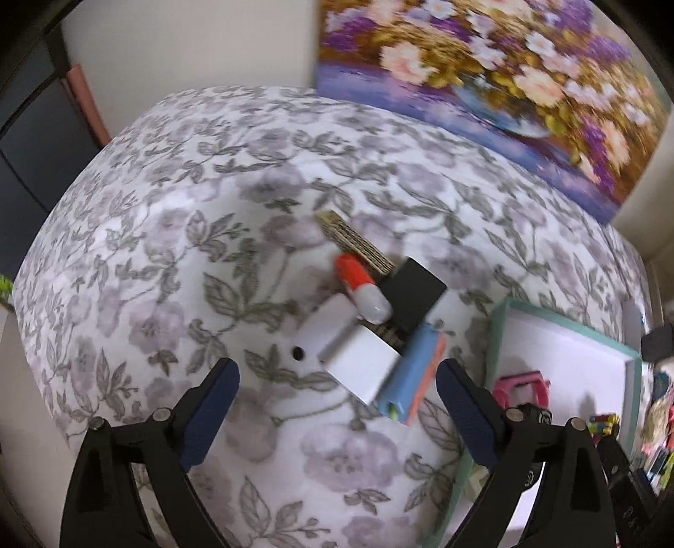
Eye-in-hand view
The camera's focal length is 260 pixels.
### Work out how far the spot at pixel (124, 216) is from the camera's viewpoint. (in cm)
25.7

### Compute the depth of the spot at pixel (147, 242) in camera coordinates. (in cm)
24.6

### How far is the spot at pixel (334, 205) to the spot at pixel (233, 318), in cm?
15.1

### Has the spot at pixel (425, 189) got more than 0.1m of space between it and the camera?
yep

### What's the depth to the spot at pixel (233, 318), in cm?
21.2

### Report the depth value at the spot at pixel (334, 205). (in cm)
26.1

